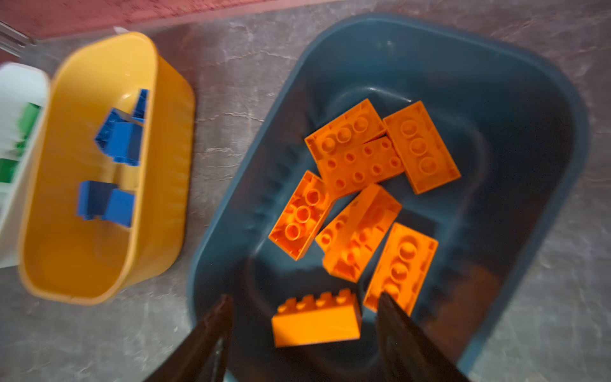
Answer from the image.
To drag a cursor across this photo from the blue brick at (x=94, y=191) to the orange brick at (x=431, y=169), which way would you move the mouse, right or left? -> Right.
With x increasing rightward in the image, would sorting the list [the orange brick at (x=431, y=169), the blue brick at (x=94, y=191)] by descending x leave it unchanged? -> Yes.
